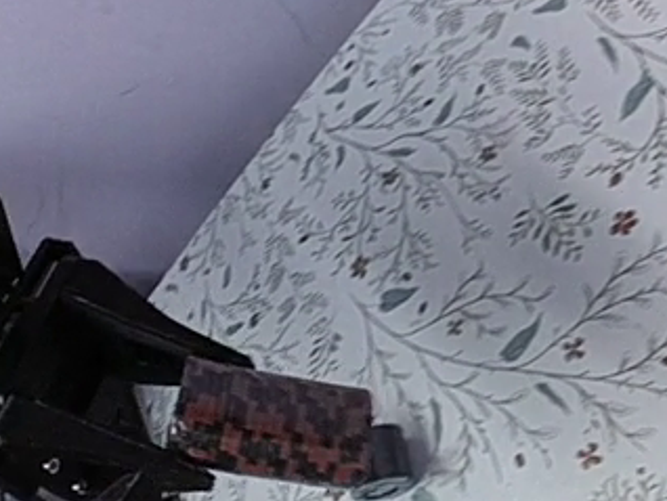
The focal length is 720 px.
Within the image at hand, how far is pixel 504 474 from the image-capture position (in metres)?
0.377

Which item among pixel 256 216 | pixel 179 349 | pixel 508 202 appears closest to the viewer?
pixel 179 349

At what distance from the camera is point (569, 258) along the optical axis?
40.6 cm

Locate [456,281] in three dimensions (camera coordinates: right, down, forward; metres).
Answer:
(0.079, 0.021, 0.461)

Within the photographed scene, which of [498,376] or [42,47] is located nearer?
[498,376]

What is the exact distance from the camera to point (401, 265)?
1.645 feet

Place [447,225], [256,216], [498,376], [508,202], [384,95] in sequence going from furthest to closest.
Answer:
[256,216], [384,95], [447,225], [508,202], [498,376]

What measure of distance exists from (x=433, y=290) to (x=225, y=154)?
1.242ft

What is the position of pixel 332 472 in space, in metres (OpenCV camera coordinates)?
(-0.002, 0.079, 0.247)

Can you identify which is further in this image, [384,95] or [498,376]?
[384,95]

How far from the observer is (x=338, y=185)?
0.594m

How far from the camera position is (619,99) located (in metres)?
0.425

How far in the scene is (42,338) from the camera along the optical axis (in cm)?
26.5

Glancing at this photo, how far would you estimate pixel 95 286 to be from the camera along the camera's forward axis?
10.90 inches

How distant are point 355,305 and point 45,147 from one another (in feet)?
1.250

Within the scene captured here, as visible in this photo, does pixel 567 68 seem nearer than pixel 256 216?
Yes

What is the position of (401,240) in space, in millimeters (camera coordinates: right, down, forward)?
(49, -8, 513)

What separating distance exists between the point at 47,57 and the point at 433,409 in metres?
0.490

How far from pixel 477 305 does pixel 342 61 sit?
332 millimetres

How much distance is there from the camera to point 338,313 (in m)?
0.528

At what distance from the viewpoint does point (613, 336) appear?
0.365m

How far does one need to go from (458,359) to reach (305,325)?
0.495 feet

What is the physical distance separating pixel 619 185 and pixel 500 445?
0.169 meters
